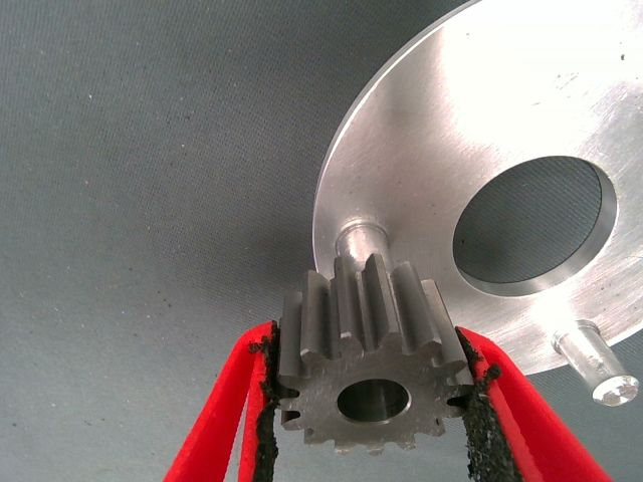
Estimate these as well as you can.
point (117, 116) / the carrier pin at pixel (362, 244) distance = 0.074 meters
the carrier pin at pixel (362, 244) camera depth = 0.109 meters
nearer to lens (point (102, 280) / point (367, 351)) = point (367, 351)
